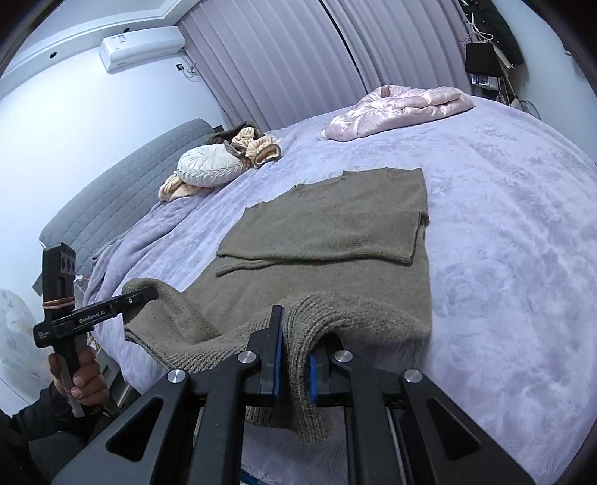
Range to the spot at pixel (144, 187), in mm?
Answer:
1188 millimeters
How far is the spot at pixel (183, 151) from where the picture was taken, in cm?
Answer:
145.6 centimeters
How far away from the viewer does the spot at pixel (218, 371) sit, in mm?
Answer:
70 millimeters
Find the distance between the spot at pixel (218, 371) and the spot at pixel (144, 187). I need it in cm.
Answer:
151.7 centimeters
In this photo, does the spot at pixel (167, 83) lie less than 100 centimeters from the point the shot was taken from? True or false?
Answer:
False
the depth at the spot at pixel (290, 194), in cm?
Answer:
54.0 centimeters
